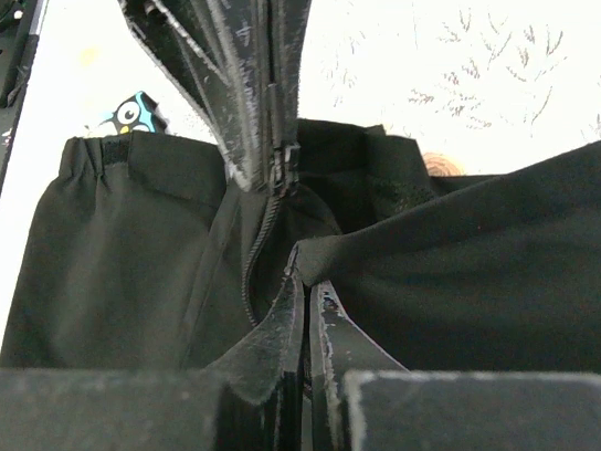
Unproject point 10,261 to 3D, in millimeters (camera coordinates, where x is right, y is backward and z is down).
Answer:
(-219, -363, 27)

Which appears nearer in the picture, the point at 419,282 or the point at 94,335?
the point at 419,282

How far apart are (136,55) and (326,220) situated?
9.02 inches

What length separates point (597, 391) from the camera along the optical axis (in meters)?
0.032

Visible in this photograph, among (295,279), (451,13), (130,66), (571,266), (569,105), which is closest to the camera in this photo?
(295,279)

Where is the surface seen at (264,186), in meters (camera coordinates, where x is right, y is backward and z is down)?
(-0.013, -0.170, -0.014)

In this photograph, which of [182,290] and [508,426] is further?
[182,290]

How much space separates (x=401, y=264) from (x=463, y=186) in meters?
0.064

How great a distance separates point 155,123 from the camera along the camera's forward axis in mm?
345

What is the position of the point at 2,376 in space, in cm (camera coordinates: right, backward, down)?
(-2.1, -3.4, 1.1)

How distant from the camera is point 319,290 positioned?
0.432 ft

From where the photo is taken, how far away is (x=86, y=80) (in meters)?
0.394

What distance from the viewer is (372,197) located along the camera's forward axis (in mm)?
271

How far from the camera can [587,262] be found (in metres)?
0.242

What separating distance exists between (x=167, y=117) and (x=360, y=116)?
0.479 ft

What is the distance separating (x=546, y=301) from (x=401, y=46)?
0.627ft

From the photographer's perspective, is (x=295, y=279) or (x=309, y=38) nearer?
(x=295, y=279)

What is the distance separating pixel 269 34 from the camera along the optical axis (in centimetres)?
14.9

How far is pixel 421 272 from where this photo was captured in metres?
0.249

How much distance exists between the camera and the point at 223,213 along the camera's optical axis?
304 millimetres

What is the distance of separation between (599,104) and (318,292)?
0.813 ft

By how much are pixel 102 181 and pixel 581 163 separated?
0.928 feet

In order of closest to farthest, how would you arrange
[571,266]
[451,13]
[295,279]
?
[295,279] < [571,266] < [451,13]
